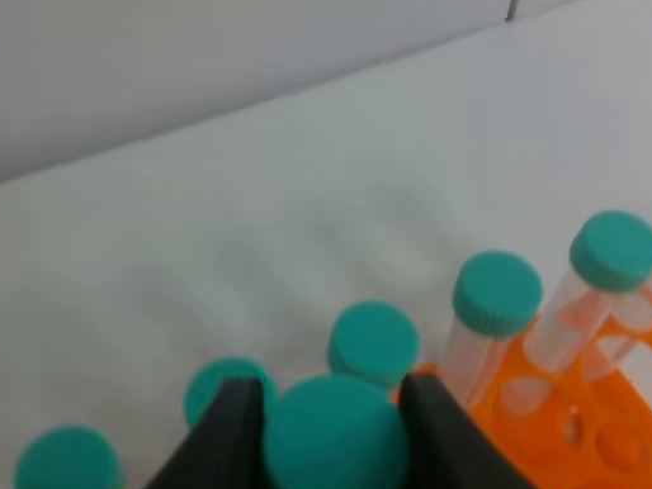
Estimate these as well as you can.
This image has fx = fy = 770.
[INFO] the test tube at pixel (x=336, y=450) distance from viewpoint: 10.2 cm
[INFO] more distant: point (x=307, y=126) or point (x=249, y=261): Point (x=307, y=126)
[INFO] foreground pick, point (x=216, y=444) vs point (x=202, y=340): Point (x=216, y=444)
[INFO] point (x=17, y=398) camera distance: 28.2 cm
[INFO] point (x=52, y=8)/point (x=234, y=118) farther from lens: Point (x=234, y=118)
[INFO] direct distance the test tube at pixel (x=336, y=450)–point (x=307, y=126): 28.5 cm
